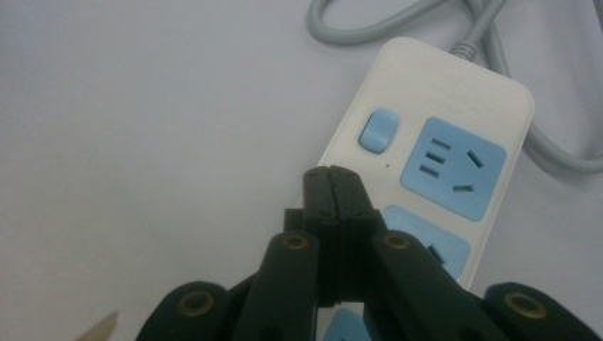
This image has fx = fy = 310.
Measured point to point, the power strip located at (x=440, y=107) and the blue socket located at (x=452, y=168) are 27 millimeters apart.
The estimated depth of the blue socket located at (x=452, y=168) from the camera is 123 millimeters.
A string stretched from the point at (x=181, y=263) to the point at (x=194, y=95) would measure 87 millimeters.
